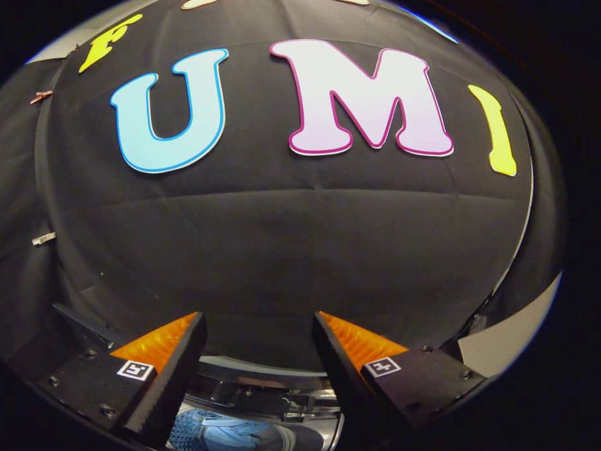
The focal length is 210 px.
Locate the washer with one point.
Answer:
[261, 370]

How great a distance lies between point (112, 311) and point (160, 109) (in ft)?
2.859

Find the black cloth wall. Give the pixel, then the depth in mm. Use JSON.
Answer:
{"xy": [255, 249], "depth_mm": 424}

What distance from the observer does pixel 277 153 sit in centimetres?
36.0

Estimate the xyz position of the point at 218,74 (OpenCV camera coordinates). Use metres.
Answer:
(-0.139, -0.350, 0.297)

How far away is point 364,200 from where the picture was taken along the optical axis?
38.4 centimetres

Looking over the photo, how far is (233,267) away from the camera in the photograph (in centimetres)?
44.1

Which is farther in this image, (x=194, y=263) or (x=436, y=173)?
(x=194, y=263)

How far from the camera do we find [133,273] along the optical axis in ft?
1.541

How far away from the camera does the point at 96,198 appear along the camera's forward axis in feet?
1.260

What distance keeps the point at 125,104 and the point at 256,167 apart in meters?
0.400

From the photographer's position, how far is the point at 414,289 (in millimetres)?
452

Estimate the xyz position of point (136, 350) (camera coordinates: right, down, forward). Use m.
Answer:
(-0.083, 0.078, 0.069)

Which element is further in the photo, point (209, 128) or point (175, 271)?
point (175, 271)

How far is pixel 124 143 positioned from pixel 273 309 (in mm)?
589

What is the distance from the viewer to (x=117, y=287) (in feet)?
1.639

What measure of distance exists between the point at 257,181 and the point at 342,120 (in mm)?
205

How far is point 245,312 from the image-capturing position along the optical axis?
48.8 cm
